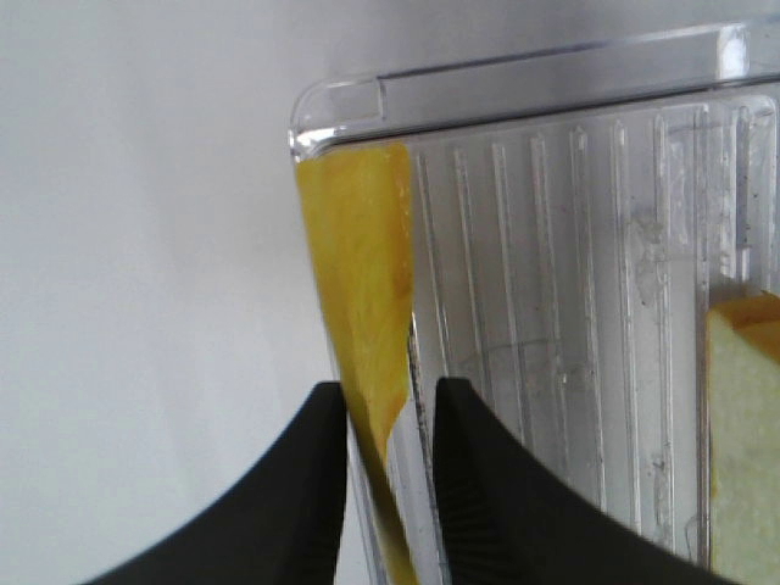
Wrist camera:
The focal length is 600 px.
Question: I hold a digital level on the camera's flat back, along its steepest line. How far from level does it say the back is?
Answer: about 17 deg

